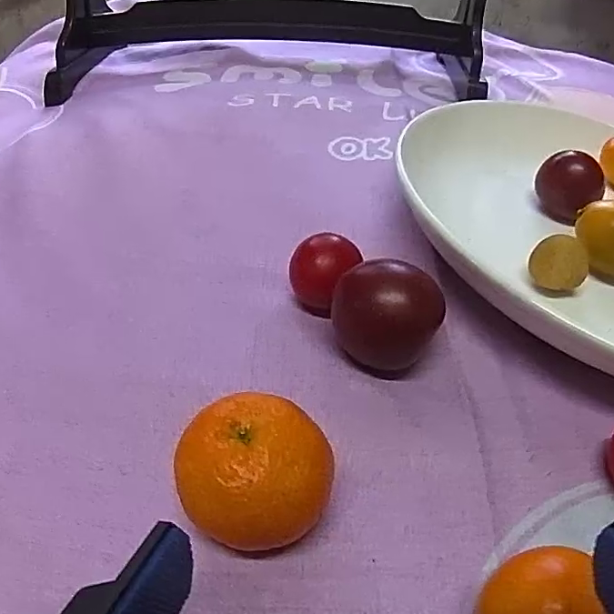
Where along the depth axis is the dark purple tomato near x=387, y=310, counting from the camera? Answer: 0.193 meters.
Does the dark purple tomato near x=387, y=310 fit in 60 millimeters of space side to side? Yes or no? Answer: Yes.
